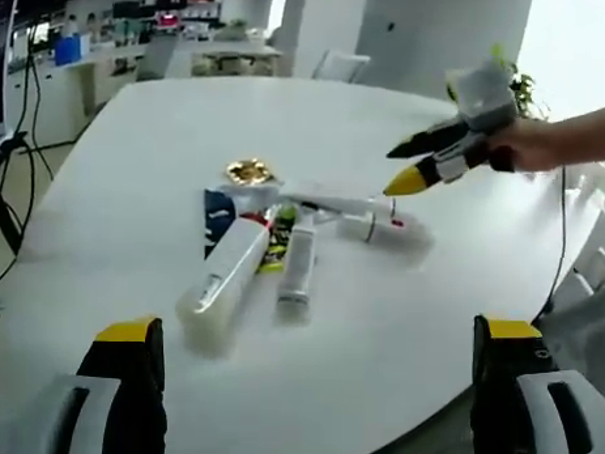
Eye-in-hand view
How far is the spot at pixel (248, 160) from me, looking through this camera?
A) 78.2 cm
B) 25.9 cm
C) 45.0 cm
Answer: C
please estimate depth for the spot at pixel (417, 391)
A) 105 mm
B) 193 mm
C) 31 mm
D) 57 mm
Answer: B
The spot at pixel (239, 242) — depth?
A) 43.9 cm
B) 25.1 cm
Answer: B
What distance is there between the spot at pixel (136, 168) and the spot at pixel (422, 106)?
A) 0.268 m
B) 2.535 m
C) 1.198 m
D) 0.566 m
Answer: C
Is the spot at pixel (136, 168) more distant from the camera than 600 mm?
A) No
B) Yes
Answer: A
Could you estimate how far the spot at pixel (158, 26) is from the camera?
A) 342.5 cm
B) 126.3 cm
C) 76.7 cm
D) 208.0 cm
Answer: A
